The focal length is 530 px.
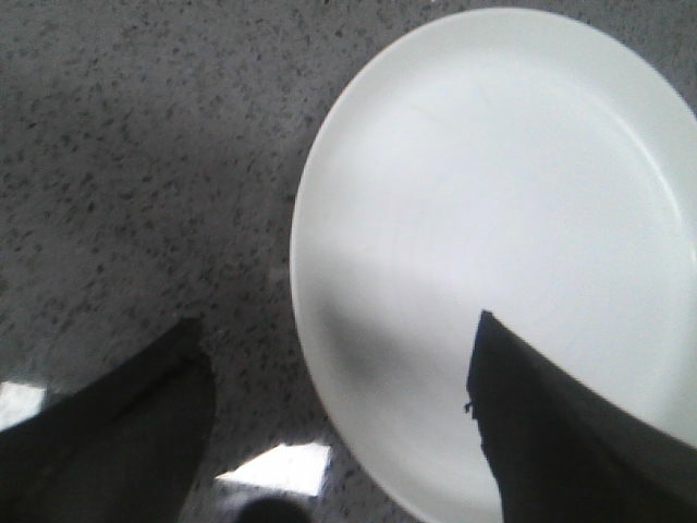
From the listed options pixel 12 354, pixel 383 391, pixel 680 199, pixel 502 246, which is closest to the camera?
pixel 12 354

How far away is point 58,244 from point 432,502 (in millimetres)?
150

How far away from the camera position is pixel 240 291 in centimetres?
18.1

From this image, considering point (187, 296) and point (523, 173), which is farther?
point (523, 173)

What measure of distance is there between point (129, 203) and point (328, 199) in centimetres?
6.5

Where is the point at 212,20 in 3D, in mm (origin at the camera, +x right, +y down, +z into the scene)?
(-49, -79, 195)

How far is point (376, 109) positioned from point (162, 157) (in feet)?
0.25

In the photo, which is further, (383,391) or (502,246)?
(502,246)

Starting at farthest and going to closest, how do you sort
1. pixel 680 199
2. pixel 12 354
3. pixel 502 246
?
pixel 680 199
pixel 502 246
pixel 12 354

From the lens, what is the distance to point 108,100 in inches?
7.09

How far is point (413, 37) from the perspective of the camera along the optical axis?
7.50 inches

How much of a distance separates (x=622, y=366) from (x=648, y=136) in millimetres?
100

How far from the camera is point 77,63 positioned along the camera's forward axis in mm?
180

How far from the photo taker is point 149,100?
0.603 feet

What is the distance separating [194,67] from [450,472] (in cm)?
16.9

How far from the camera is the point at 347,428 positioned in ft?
0.56

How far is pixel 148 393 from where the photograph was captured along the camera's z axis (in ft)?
0.28

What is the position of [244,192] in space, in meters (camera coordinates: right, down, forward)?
(-0.037, -0.016, 0.187)

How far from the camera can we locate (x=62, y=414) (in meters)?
0.08

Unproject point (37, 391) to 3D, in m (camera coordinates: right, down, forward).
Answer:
(-0.093, 0.046, 0.160)

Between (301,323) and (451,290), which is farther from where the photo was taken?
(451,290)

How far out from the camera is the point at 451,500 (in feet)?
0.62

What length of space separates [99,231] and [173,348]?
3.58 inches
